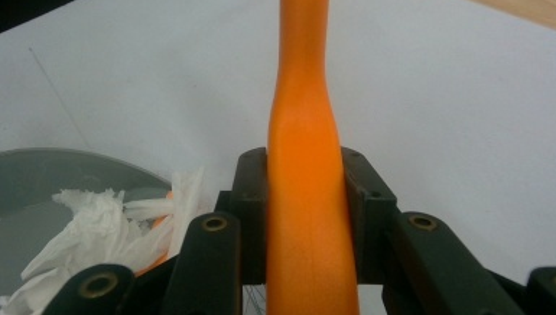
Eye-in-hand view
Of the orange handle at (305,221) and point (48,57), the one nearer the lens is the orange handle at (305,221).
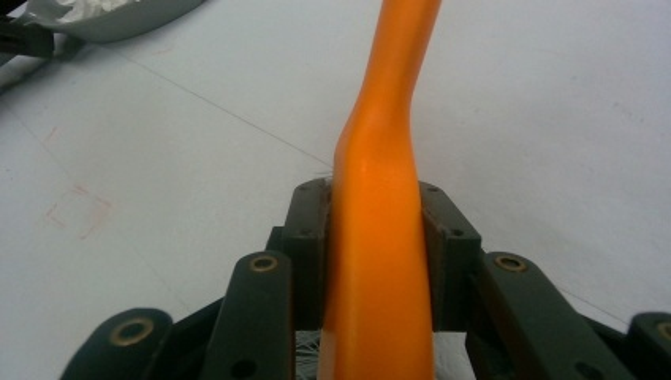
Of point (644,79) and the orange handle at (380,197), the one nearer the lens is the orange handle at (380,197).
